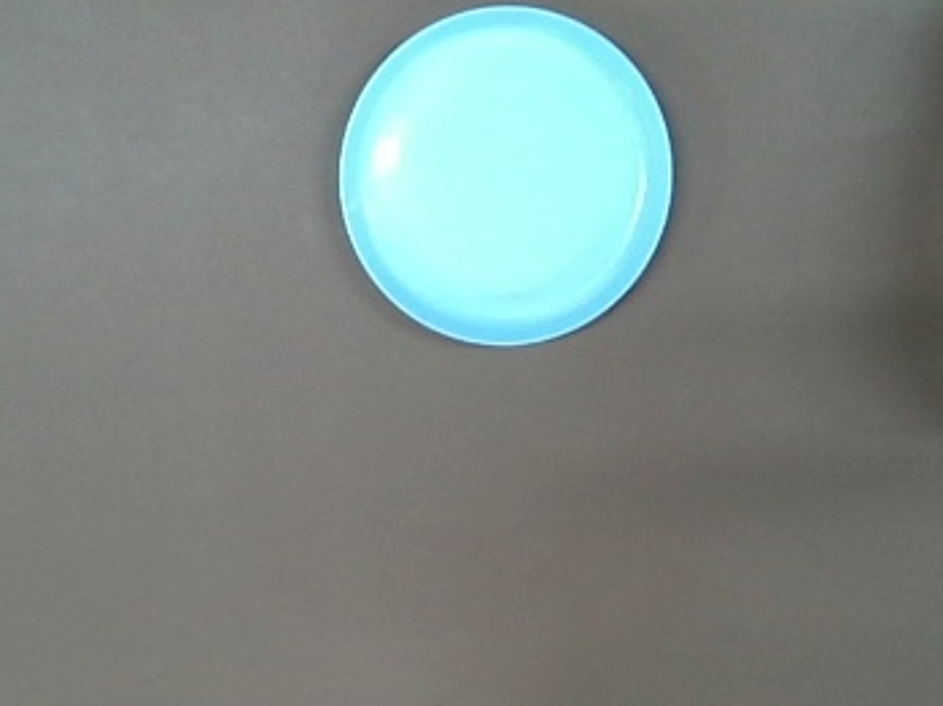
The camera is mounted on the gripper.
the light blue plate near column 505, row 157 how wide
Use millimetres. Digits only.
186
What is the distance between the camera and the light blue plate near column 505, row 157, in millimetres? Digits only.
592
